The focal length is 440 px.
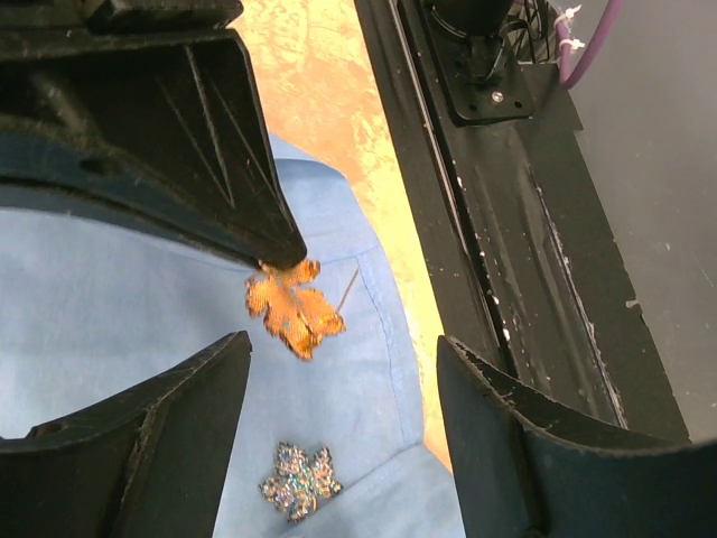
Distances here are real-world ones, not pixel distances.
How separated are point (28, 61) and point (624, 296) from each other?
349 millimetres

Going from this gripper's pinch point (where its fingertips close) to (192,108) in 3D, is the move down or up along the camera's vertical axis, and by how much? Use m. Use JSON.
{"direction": "up", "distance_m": 0.073}

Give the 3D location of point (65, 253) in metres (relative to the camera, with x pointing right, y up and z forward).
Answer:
(-0.170, 0.011, 0.245)

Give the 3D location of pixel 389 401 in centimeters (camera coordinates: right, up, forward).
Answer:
(1.4, -7.6, 25.8)

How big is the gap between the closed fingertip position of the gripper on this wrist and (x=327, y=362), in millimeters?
114

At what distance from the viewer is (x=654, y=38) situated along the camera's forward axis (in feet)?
1.34

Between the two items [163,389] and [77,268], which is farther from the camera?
[77,268]

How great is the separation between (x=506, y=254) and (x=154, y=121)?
248 millimetres

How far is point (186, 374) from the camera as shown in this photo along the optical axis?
0.10m

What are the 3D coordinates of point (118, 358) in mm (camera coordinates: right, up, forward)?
(-134, -46, 234)

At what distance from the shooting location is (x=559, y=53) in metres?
0.37

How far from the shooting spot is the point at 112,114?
0.369ft

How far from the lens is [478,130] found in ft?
1.10

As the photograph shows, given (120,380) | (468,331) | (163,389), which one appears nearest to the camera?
(163,389)

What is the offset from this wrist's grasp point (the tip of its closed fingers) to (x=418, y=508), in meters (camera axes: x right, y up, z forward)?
(0.036, -0.098, 0.077)

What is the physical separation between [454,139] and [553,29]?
0.532 ft

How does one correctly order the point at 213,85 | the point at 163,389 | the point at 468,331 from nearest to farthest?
the point at 163,389, the point at 213,85, the point at 468,331

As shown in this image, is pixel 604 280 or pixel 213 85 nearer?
pixel 213 85

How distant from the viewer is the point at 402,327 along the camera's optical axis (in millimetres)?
278

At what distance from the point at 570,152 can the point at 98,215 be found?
337 mm

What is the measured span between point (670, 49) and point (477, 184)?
0.865 ft

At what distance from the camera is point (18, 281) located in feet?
0.77

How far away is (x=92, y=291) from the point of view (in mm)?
242

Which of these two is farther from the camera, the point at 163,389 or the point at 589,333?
the point at 589,333

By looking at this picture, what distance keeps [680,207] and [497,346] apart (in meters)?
0.20

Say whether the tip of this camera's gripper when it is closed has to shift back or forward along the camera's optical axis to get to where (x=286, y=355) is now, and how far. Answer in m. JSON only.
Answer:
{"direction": "forward", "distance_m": 0.106}

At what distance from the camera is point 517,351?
290mm
